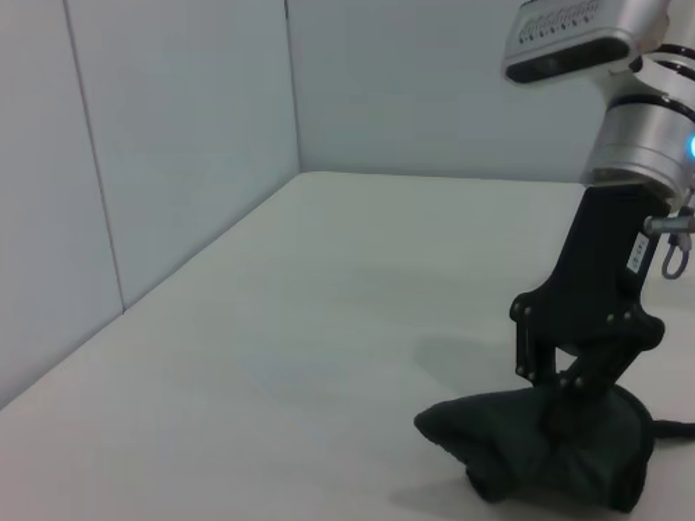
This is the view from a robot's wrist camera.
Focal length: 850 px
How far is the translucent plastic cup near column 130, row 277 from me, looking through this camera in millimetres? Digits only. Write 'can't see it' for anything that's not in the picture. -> can't see it
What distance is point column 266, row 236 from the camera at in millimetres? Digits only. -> 846
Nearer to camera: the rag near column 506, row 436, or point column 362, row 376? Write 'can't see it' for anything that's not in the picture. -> rag near column 506, row 436
